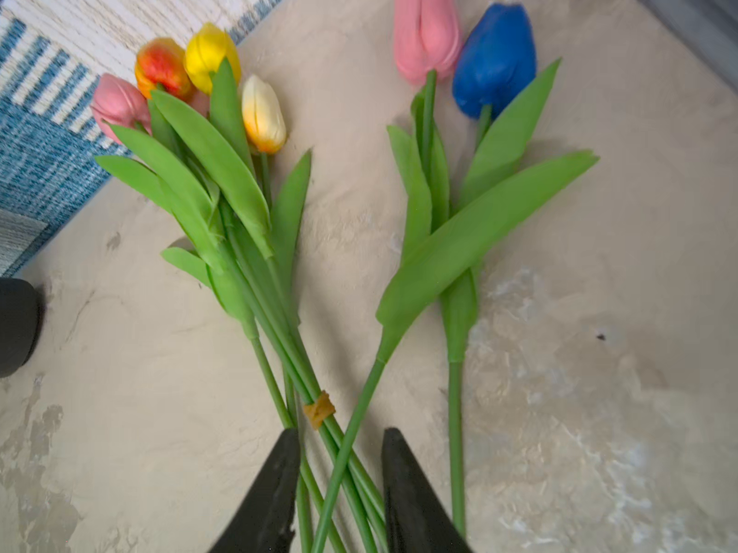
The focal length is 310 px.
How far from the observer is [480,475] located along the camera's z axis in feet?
0.448

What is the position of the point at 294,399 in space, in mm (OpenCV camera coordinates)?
(-42, 64, 170)

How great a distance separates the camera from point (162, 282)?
23.3 centimetres

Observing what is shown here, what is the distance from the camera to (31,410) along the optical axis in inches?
11.03

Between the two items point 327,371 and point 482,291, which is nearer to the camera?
point 482,291

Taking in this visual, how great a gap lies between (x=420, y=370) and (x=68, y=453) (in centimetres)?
31.5

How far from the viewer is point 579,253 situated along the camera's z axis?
0.137 m

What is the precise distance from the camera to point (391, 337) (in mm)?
131

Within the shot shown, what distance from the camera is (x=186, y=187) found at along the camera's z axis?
157 millimetres

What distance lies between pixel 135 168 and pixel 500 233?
0.673 feet

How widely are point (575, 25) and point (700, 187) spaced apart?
87 mm

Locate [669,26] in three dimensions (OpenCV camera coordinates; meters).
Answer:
(0.123, -0.096, 0.139)

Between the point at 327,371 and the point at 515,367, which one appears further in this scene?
the point at 327,371

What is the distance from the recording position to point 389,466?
3.22 inches

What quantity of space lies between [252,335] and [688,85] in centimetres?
22.2

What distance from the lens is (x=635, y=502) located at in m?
0.119

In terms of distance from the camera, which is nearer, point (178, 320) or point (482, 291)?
point (482, 291)

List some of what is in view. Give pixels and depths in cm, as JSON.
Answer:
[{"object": "blue tulip", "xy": [496, 61], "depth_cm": 13.0}]
